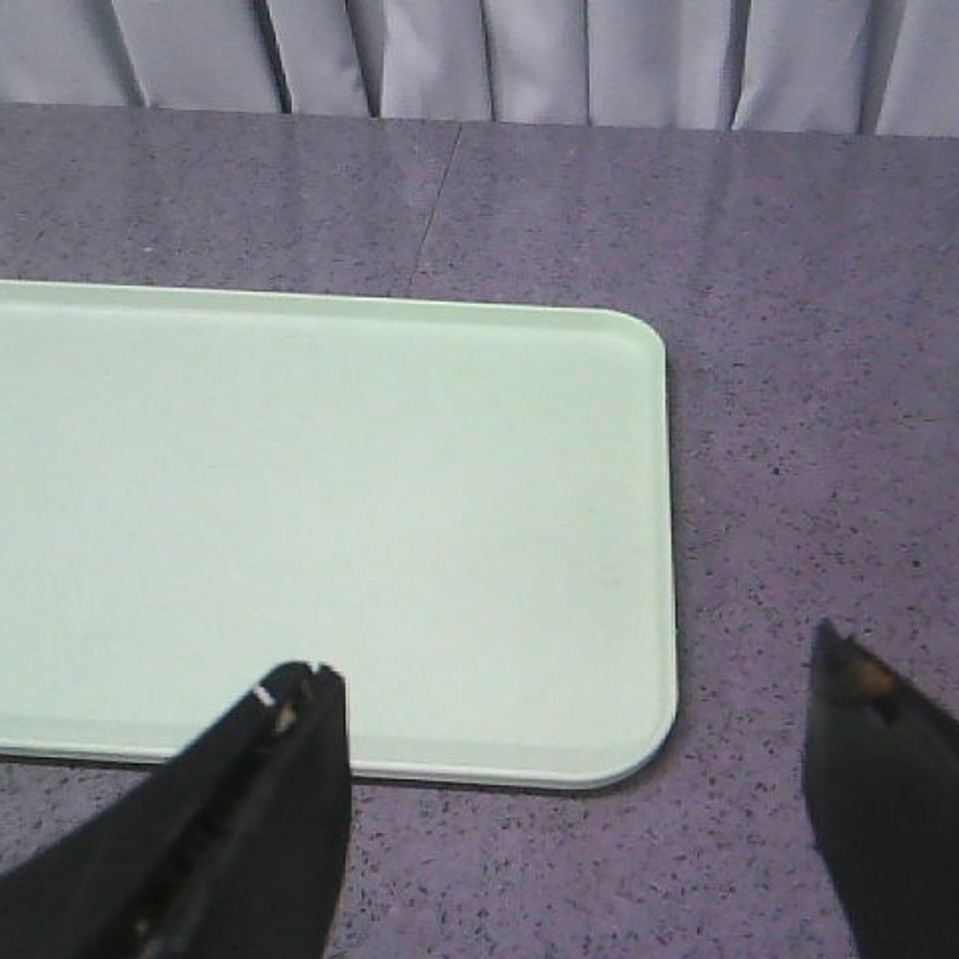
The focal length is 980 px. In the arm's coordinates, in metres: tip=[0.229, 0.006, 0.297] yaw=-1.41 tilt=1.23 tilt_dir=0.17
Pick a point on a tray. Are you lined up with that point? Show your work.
Tray: at (186, 490)
Going straight down, the gripper lands: below the image
Offset right in the image ≈ -0.163 m
Offset up in the image ≈ 0.240 m
Image right, in the arm's axes = (cos(yaw), sin(yaw)) = (cos(-1.41), sin(-1.41)) = (0.160, -0.987)
Image up, in the arm's axes = (-sin(yaw), cos(yaw)) = (0.987, 0.160)
Move = offset right * image right + offset up * image up = -0.163 * (0.160, -0.987) + 0.240 * (0.987, 0.160) = (0.211, 0.199) m
New position = tip + move = (0.229, 0.006) + (0.211, 0.199) = (0.440, 0.205) m
Length of the move = sqrt(0.211^2 + 0.199^2) = 0.290 m
Lined up (within 0.02 m)? 0.290 >= 0.02, so no
